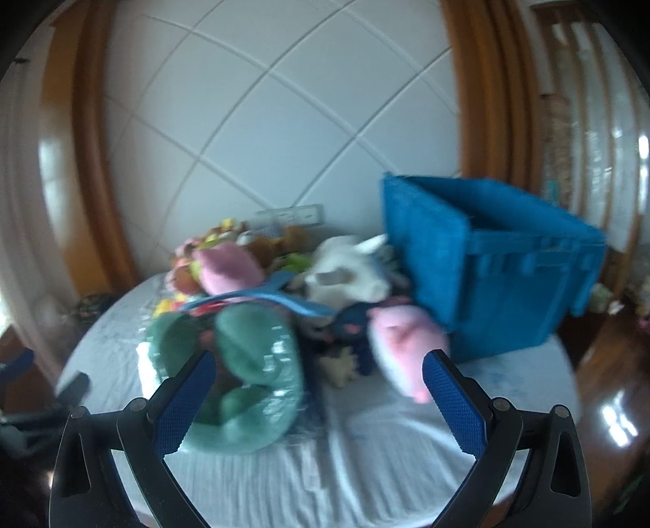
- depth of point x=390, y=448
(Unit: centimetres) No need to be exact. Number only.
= 31
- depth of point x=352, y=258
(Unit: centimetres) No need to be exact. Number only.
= 49
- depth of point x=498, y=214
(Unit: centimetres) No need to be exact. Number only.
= 65
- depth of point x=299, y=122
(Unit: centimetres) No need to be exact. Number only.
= 78
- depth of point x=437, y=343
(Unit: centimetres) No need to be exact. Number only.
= 36
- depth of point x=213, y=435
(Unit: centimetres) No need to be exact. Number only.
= 28
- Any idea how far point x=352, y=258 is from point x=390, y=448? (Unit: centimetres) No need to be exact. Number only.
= 35
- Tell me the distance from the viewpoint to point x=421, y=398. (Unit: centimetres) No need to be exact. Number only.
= 35
